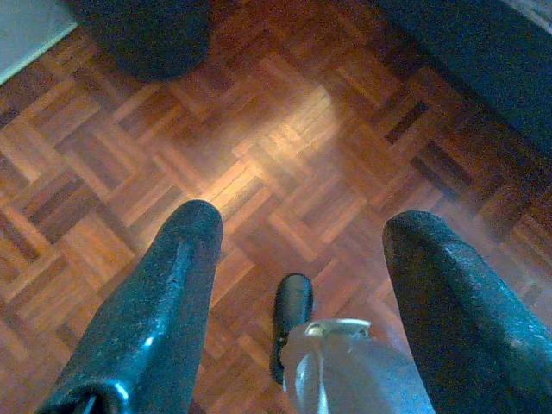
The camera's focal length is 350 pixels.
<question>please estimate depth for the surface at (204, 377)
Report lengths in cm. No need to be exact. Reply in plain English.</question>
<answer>The surface at (204, 377) sits about 65cm away.</answer>
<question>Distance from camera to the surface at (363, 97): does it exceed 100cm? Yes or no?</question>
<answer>no</answer>
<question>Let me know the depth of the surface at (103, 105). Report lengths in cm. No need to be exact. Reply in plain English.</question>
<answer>About 73cm.</answer>
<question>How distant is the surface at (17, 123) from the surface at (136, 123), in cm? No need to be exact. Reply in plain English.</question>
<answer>Approximately 24cm.</answer>
